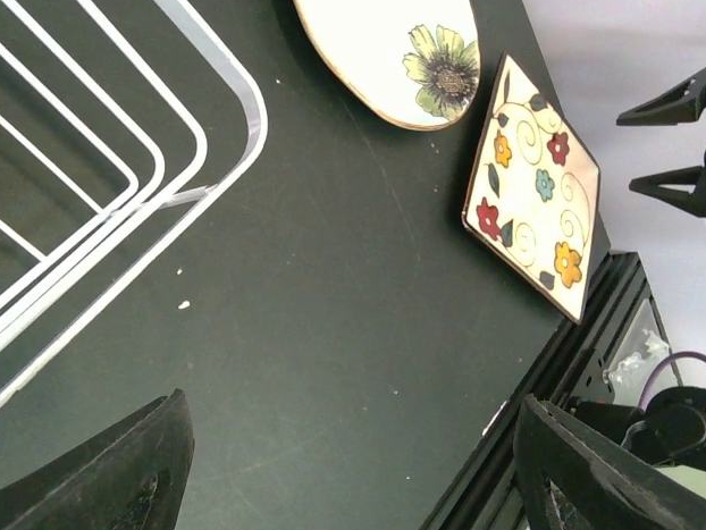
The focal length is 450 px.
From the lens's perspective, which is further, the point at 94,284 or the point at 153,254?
the point at 94,284

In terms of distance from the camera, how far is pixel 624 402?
526 millimetres

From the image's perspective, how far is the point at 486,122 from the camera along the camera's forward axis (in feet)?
1.30

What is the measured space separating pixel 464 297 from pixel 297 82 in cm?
21.5

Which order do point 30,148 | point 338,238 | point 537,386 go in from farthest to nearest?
1. point 537,386
2. point 338,238
3. point 30,148

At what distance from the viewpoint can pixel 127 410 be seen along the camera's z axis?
20.9 cm

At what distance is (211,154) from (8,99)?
0.304 feet

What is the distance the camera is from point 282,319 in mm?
267

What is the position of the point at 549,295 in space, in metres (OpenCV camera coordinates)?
(0.191, 0.030, 0.431)

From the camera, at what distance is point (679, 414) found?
1.143 ft

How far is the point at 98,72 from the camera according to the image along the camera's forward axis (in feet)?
0.72

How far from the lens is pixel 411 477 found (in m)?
0.32

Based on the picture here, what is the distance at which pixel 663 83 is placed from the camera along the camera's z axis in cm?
51.1

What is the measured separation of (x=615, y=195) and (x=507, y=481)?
0.42m

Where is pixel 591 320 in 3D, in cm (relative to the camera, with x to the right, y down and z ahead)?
(28.0, 6.5, 51.9)

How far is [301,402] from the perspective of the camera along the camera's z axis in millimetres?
269

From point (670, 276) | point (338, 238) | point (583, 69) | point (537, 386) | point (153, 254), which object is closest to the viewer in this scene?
point (153, 254)

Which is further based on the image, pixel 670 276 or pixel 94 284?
pixel 670 276

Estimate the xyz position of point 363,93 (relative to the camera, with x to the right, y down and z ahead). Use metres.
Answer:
(0.007, -0.117, 0.304)

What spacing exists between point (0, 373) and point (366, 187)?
233 millimetres

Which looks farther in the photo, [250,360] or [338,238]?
[338,238]

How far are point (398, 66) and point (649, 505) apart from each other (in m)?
0.35

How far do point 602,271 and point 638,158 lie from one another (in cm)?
15.1
